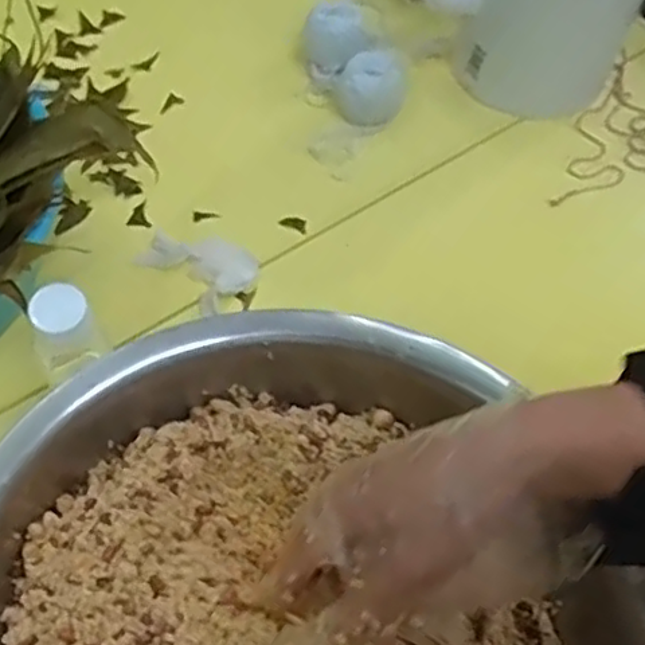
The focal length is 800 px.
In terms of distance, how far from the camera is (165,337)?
51.6 centimetres

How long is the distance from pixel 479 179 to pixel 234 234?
220mm

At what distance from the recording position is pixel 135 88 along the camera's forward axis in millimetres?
800

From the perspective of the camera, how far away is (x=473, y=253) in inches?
29.75

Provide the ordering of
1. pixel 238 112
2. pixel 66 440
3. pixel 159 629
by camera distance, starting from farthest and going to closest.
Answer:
pixel 238 112 → pixel 66 440 → pixel 159 629

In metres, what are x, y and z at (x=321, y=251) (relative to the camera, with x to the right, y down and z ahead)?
(-0.006, -0.057, 0.720)

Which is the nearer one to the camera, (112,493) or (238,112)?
(112,493)

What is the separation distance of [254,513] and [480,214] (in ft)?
1.239

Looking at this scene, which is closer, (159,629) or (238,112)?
(159,629)

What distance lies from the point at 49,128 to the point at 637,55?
1.819 feet

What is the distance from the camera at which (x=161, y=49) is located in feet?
2.736

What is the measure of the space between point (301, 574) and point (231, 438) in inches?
5.50

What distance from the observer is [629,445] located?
1.119 ft

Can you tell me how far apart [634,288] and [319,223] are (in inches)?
11.38

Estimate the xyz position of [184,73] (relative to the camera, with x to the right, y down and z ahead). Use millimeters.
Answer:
(-142, -241, 816)

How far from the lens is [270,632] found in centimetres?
40.0

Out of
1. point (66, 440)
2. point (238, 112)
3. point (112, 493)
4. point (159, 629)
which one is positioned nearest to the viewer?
point (159, 629)

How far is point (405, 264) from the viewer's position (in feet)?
2.442

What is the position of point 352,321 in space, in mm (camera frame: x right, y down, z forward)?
(16, 3, 533)

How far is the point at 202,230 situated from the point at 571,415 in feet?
1.453

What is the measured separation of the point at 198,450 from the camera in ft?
1.641

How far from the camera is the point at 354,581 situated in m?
0.369
